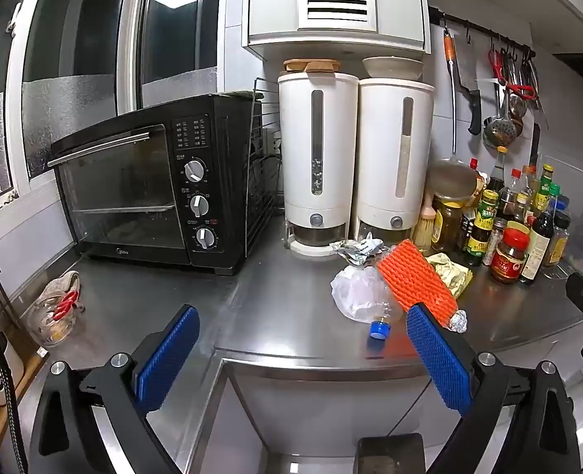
Depth estimate for the black toaster oven at (147, 191), please. Answer in metres. Reply in plain English.
Somewhere near 0.446 metres.
Does the point at (379, 330) lie farther from the camera than the surface at (279, 411)? True or false?
False.
Which of the surface at (244, 251) or the foil wrapper at (356, 249) is the shorter distance from the camera? Reply in plain English.
The foil wrapper at (356, 249) sits closer.
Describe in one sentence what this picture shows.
A gripper with blue-padded fingers reaches toward a metal kitchen counter holding a black oven, two tall white containers, assorted bottles and some loose packaging.
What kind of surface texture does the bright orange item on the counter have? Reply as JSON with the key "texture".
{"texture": "netted mesh"}
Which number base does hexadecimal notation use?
Base 16
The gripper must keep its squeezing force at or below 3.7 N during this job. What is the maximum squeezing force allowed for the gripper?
3.7 N
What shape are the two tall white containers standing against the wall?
Cylindrical
